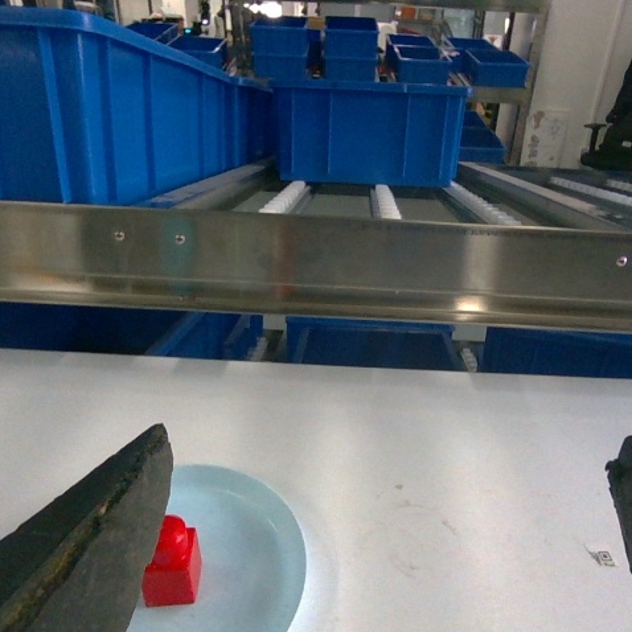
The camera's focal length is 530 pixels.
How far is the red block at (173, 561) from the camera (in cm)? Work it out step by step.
Real size ≈ 5.9 cm
Edges: (167, 606), (180, 517)
Size in the image = √((180 - 167)² + (606 - 517)²) = 90 px
Depth = focal length × real size / size in the image = 530 × 5.9 / 90 = 34.7 cm
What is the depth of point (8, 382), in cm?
53.4
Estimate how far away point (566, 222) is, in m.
0.720
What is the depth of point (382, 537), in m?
0.392
